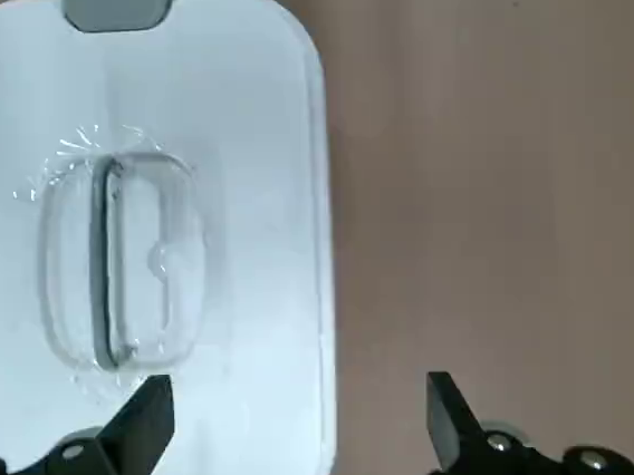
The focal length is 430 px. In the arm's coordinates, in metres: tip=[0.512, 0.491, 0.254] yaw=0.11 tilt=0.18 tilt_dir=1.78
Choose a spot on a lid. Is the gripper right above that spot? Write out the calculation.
Lid: pixel (153, 194)
Where the gripper would land: (316, 328)
Gap right in the picture ≈ -0.097 m
Gap up in the picture ≈ 0.079 m
Picture right, in the arm's axes = (cos(yaw), sin(yaw)) = (cos(0.11), sin(0.11)) = (0.994, 0.110)
Picture up, in the arm's axes = (-sin(yaw), cos(yaw)) = (-0.110, 0.994)
Move = gap right * picture right + gap up * picture up = -0.097 * (0.994, 0.110) + 0.079 * (-0.110, 0.994) = (-0.105, 0.068) m
New position = tip + move = (0.512, 0.491) + (-0.105, 0.068) = (0.407, 0.559) m
Length of the move = sqrt((-0.105)^2 + 0.068^2) = 0.125 m
Lined up (within 0.02 m)? 0.125 >= 0.02, so no
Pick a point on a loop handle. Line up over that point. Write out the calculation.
Loop handle: pixel (99, 262)
Where the gripper would land: (316, 328)
Gap right in the picture ≈ -0.123 m
Gap up in the picture ≈ 0.039 m
Picture right, in the arm's axes = (cos(yaw), sin(yaw)) = (cos(0.11), sin(0.11)) = (0.994, 0.110)
Picture up, in the arm's axes = (-sin(yaw), cos(yaw)) = (-0.110, 0.994)
Move = gap right * picture right + gap up * picture up = -0.123 * (0.994, 0.110) + 0.039 * (-0.110, 0.994) = (-0.127, 0.025) m
New position = tip + move = (0.512, 0.491) + (-0.127, 0.025) = (0.385, 0.516) m
Length of the move = sqrt((-0.127)^2 + 0.025^2) = 0.129 m
Already lined up (within 0.02 m)? 0.129 >= 0.02, so no
